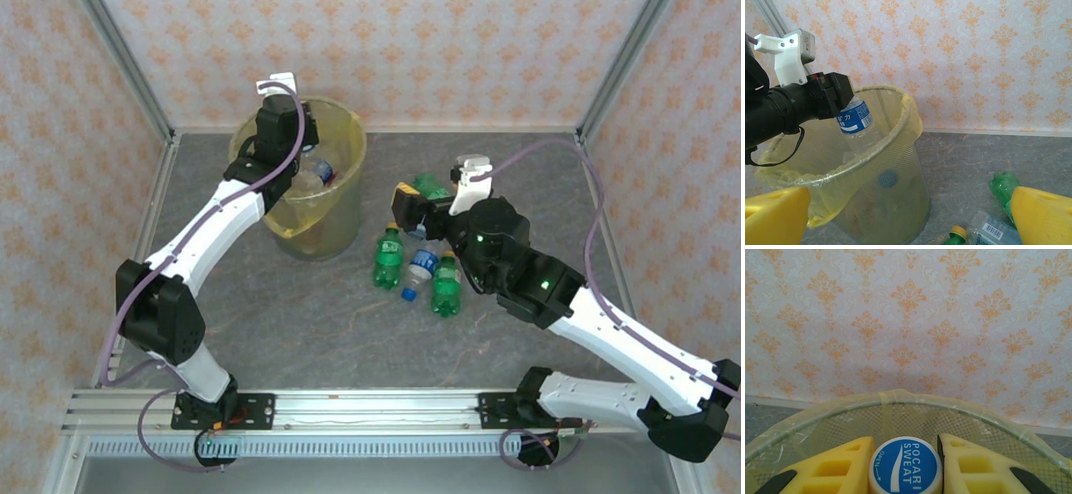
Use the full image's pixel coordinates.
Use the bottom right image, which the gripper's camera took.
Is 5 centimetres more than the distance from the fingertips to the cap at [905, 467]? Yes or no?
yes
